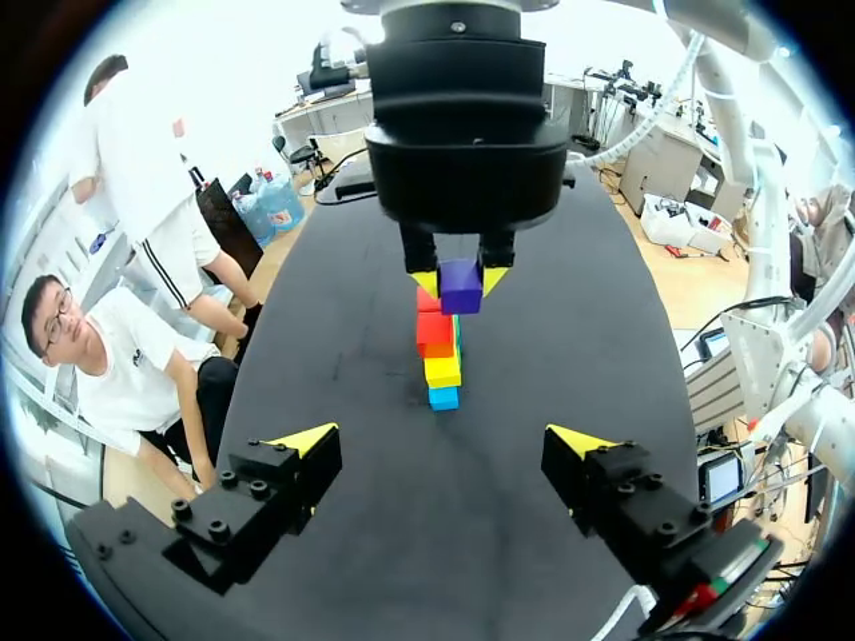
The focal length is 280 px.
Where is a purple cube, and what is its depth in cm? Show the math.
Location: (461, 293)
Opposite edges: (460, 259), (460, 313)
Apparent size = 313 - 259 = 54 px
Real size ≈ 4.2 cm
Distance from the camera = focal length · real size / apparent size = 280 · 4.2 / 54 = 21.8 cm
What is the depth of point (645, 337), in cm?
33.2
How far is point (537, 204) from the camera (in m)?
0.079
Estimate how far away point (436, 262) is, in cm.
19.2
